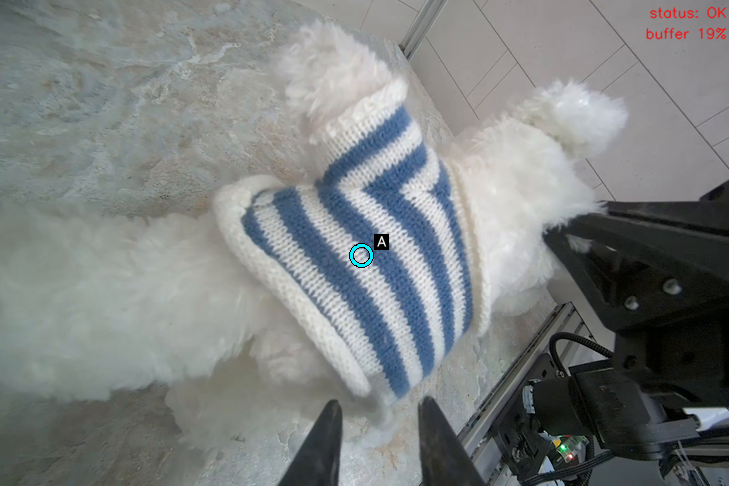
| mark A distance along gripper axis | 0.026m |
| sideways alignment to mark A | left by 0.005m |
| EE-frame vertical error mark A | up by 0.043m |
